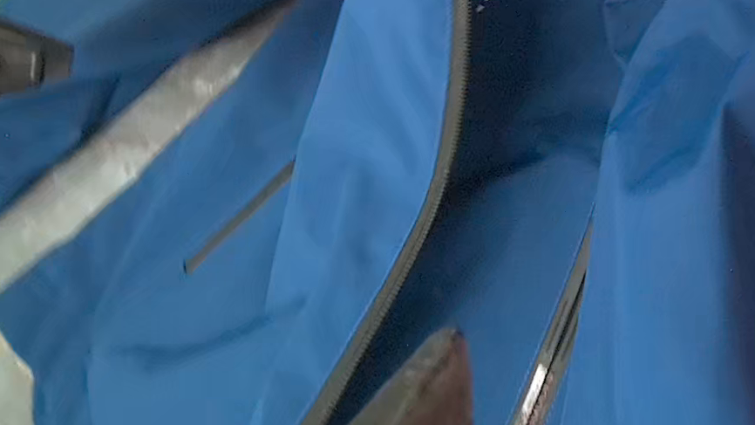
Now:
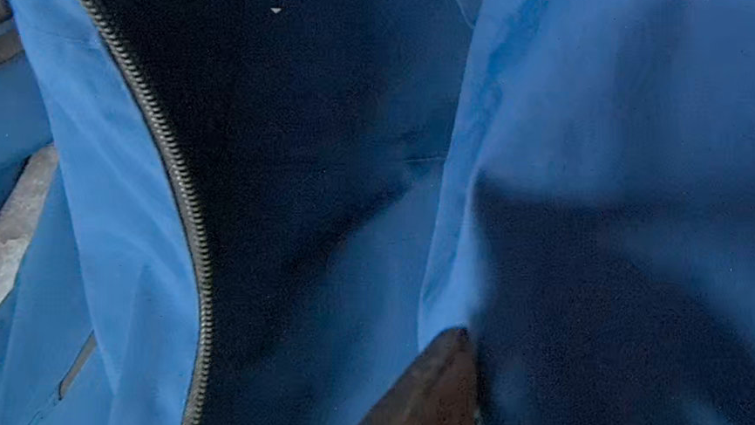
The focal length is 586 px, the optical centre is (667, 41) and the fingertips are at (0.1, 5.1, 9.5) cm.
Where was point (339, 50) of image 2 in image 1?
[508, 47]
